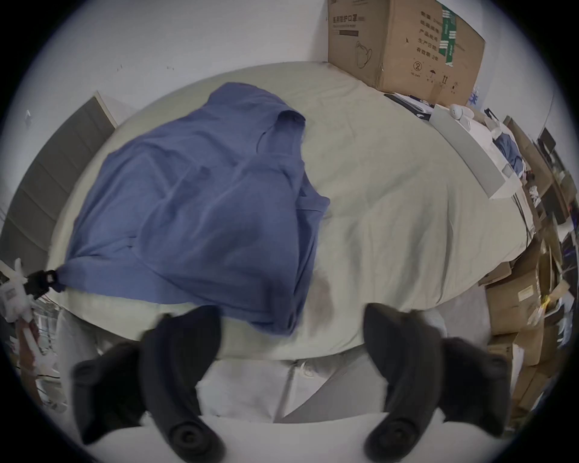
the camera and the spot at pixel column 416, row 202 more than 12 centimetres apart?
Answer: Yep.
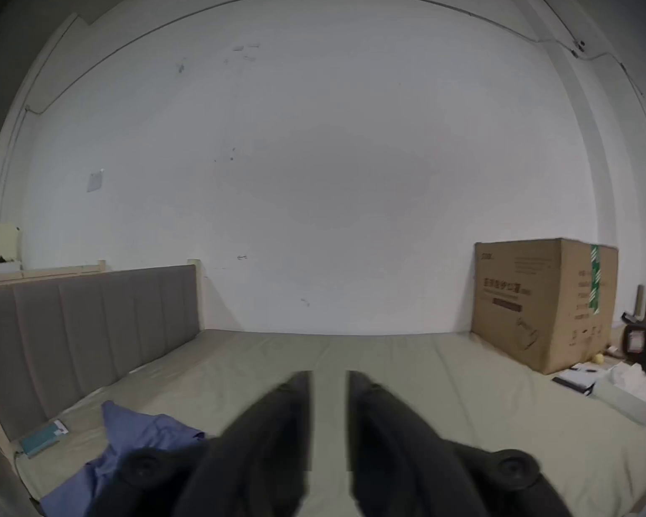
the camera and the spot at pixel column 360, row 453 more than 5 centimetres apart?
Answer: Yep.
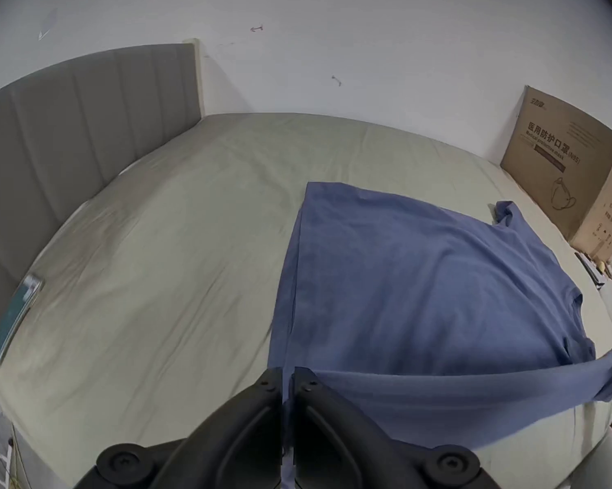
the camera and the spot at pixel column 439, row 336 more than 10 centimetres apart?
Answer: Yep.
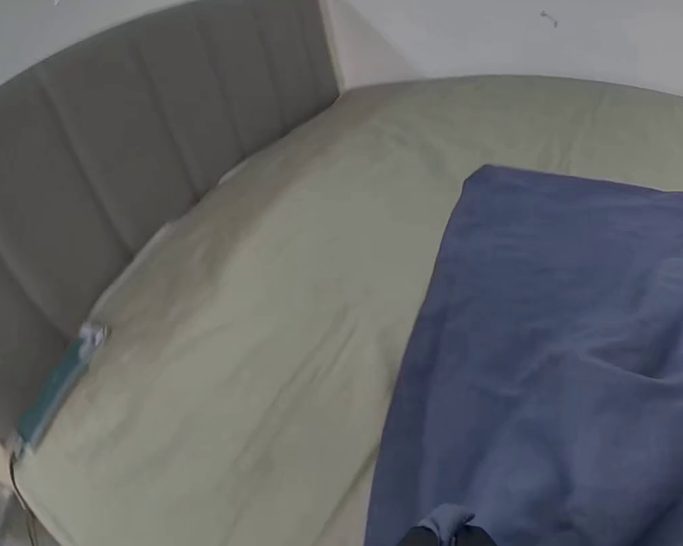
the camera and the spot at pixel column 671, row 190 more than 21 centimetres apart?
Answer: Yep.
